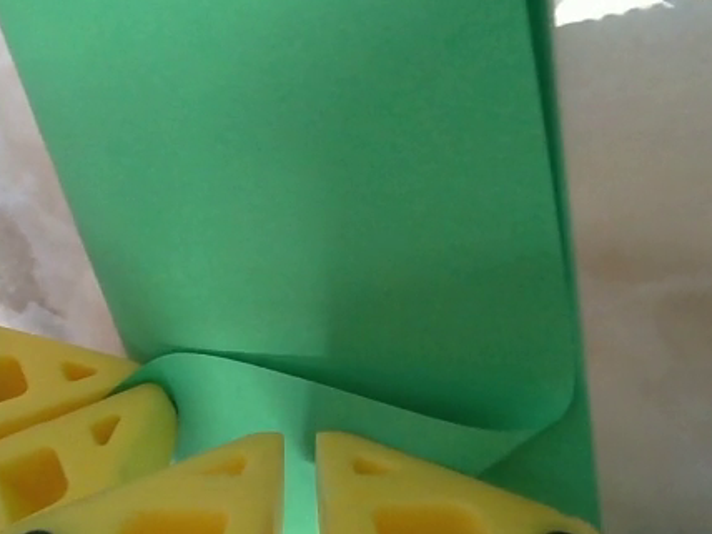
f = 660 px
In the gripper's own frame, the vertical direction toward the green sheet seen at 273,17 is up.
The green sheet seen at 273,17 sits 0.06 m from the gripper's fingertips.
